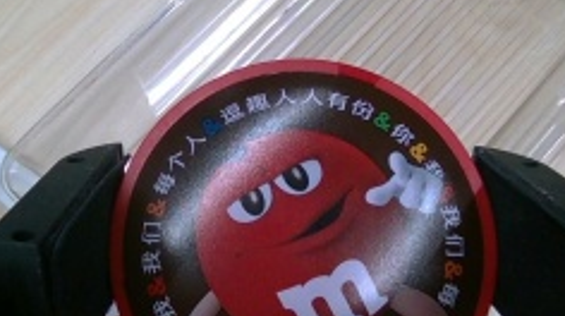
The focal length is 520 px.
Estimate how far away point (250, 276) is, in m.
0.085
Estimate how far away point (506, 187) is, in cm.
9.0
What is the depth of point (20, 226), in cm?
7.3
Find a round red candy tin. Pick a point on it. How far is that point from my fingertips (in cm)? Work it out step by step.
Where the fingertips would meet: at (309, 191), depth: about 11.2 cm
Round red candy tin: at (302, 238), depth: about 8.5 cm
Ahead = object depth - fingertip depth = 8.5 - 11.2 = -2.7 cm
Right of the fingertips: about -0.3 cm
Down from the fingertips: about 0.7 cm
Straight-line distance = sqrt(ahead^2 + right^2 + down^2) = sqrt((-2.7)^2 + (-0.3)^2 + 0.7^2) = 2.8 cm
